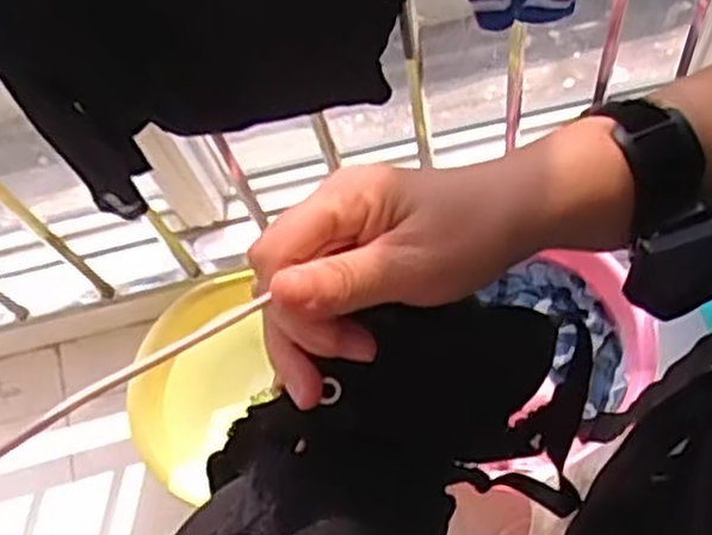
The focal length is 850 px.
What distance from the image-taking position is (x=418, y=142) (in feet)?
4.609

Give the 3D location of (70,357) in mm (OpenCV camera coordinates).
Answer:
(-488, 159, 1629)

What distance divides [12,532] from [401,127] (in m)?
0.943

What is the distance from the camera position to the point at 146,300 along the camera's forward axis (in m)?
1.442

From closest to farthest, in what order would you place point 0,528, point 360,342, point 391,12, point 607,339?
point 360,342
point 391,12
point 607,339
point 0,528

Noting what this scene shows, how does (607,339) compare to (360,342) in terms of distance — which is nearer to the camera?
(360,342)

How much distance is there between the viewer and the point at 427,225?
12.53 inches

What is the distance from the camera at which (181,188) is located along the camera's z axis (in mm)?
1437

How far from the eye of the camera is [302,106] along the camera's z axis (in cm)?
103.1

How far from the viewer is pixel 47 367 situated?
162.4 cm

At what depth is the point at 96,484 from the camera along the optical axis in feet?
5.021

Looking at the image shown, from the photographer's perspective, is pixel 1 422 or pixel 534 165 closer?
pixel 534 165

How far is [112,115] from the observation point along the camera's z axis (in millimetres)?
1010

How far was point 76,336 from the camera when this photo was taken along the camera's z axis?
5.294 feet

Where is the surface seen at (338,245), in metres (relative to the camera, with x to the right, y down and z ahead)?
(-0.005, -0.008, 0.321)

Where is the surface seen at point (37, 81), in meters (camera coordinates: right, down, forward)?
(-0.317, -0.192, 0.956)

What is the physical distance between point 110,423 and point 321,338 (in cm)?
129.4

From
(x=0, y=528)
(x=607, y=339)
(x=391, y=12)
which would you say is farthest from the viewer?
(x=0, y=528)

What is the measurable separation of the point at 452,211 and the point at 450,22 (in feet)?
4.736

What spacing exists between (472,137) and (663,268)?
114.3cm

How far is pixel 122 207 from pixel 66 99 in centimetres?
22.9

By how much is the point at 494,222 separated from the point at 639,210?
0.275 ft
